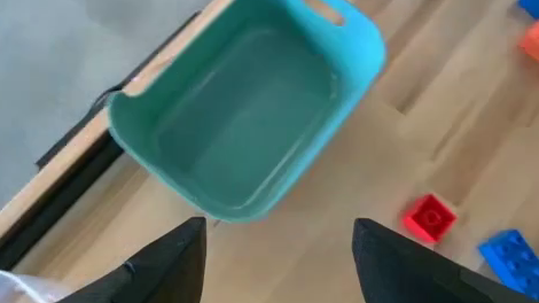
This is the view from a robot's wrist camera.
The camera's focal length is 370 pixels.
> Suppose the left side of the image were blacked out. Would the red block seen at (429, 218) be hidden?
No
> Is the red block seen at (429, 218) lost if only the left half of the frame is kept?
Yes
